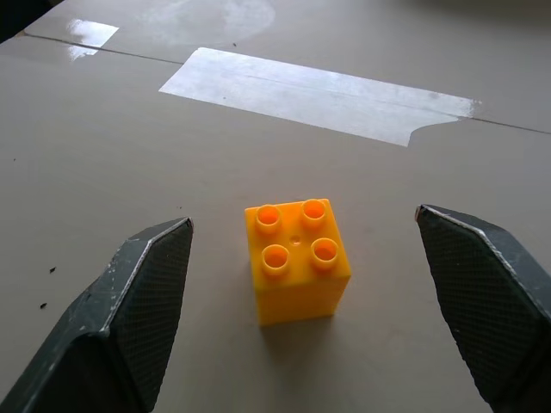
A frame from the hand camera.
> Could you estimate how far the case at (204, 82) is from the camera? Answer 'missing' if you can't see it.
missing
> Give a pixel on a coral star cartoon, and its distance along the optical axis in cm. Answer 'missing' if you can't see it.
missing
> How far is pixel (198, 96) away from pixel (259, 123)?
About 5.2 centimeters
